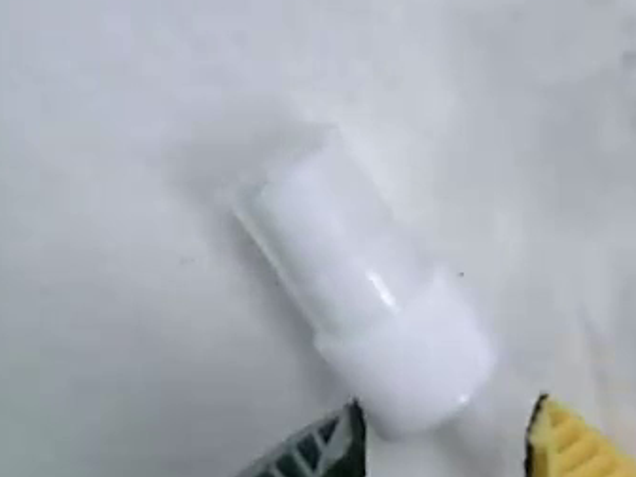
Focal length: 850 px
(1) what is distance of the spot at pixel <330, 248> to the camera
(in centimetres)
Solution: 11.7 cm.
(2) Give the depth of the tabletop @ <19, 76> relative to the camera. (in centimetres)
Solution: 13.5 cm.
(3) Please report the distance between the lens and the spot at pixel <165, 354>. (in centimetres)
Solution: 14.3 cm.
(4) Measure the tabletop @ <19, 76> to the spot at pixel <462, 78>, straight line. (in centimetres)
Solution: 6.5 cm.
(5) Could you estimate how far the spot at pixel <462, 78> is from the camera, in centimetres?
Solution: 12.4 cm.
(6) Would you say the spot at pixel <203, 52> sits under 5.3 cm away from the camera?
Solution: No.
